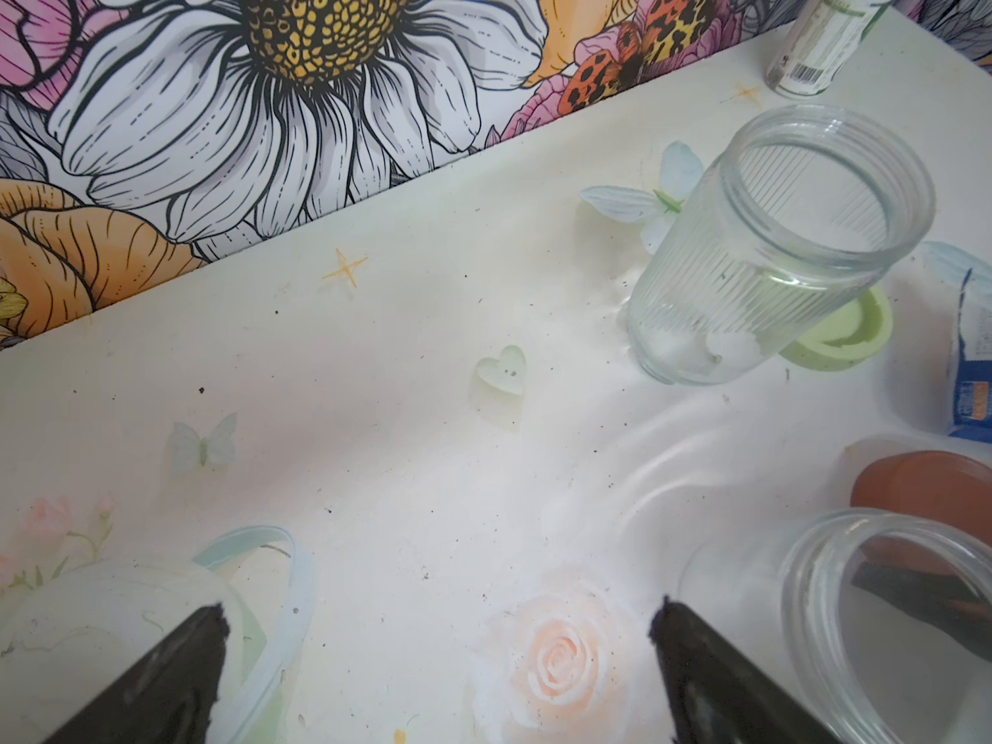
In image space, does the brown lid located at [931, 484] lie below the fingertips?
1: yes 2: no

2

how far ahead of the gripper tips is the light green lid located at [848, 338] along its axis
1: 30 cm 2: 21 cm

2

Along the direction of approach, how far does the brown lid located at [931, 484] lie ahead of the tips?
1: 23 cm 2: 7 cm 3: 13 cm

3

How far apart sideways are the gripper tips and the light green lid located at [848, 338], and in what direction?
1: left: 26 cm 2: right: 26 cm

2

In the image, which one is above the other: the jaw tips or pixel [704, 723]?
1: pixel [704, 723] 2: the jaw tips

2

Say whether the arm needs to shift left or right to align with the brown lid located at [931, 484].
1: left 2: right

2

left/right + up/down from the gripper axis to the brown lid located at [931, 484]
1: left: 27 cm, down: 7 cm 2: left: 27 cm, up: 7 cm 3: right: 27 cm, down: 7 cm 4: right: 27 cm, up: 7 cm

3

